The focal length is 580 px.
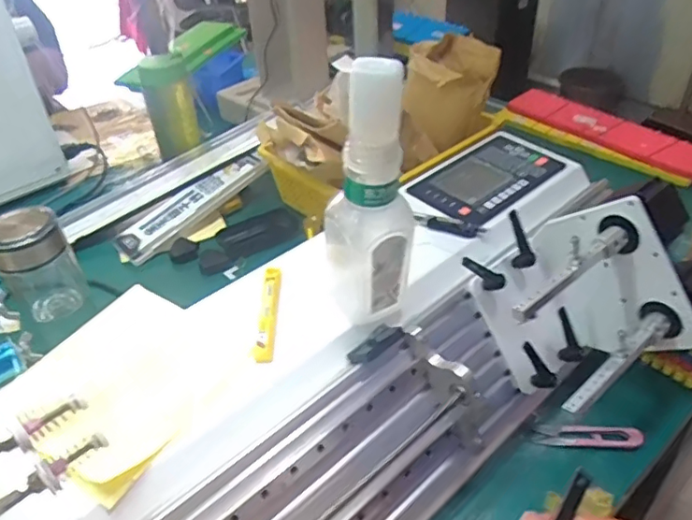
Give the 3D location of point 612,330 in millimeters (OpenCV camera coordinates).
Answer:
(244, 65, 528)

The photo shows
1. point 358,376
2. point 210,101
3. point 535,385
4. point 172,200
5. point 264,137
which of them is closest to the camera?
point 358,376

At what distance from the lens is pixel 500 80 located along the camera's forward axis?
229.5 centimetres

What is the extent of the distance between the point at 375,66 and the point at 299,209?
47.0 centimetres

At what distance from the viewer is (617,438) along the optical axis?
0.526 m

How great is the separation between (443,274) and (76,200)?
64.5 centimetres

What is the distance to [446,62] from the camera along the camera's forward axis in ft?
2.664

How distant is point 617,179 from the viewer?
36.02 inches

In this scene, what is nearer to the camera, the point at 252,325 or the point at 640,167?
the point at 252,325

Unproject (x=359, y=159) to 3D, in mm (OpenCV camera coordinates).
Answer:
(9, -68, 391)

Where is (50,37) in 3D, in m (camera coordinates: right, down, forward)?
(-0.635, -0.476, 1.234)

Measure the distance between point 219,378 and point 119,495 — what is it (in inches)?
3.95

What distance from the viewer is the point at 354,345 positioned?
475 mm

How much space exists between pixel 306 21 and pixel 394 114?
596 mm

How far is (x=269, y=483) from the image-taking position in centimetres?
39.1

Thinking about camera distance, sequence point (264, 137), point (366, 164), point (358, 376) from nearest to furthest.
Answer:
point (366, 164) < point (358, 376) < point (264, 137)

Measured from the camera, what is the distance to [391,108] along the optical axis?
14.70 inches

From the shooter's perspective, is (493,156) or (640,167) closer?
(493,156)

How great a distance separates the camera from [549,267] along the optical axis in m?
0.554

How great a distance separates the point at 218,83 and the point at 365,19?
2.159 feet

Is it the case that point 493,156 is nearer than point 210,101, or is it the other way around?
point 493,156

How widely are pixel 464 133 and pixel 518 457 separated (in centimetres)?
48.7

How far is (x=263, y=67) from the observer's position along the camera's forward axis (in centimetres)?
95.8
